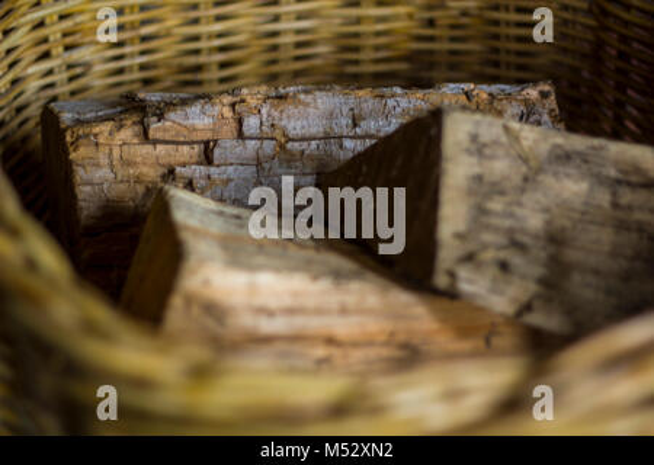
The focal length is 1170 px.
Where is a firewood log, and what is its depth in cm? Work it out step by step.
Position in the image: (221, 148)
Edges: (51, 188), (544, 83)
Apparent size = √((544 − 51)² + (188 − 83)²) = 504 px
Actual size ≈ 28.0 cm
Depth = focal length × actual size / apparent size = 1170 × 28.0 / 504 = 65.0 cm
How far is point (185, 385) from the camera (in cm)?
39.4
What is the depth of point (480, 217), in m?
0.51
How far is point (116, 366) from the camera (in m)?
0.39
